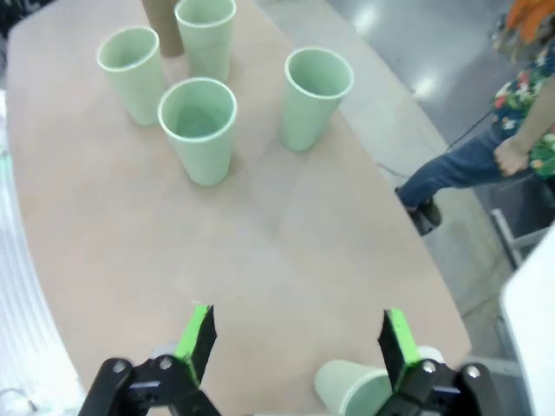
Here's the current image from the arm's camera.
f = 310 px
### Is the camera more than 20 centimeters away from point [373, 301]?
Yes

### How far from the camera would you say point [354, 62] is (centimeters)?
171.1 centimeters or so.

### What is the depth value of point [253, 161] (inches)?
The camera is 19.4 inches from point [253, 161].

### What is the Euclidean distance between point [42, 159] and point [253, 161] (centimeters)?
That's roughly 39.9 centimeters.

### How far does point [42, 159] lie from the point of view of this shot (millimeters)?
Depth: 449 millimeters.

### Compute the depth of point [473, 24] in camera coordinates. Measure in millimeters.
About 2125 millimeters.

